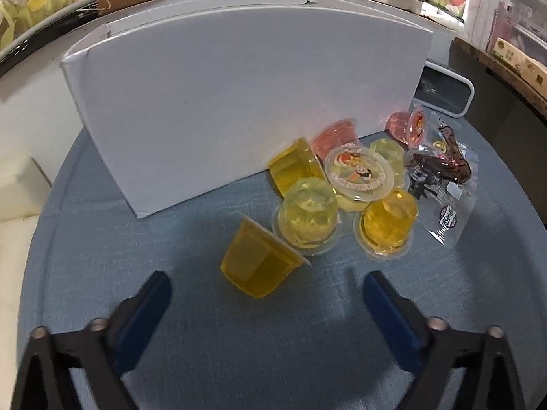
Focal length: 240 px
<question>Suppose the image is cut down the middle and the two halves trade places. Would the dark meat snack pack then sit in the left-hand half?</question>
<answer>yes</answer>
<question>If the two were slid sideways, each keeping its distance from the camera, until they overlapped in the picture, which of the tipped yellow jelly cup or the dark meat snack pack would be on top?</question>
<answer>the tipped yellow jelly cup</answer>
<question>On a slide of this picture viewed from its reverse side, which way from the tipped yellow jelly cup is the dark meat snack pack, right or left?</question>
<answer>left</answer>
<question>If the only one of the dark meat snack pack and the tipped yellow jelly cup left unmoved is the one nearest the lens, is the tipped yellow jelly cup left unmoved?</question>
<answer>yes</answer>
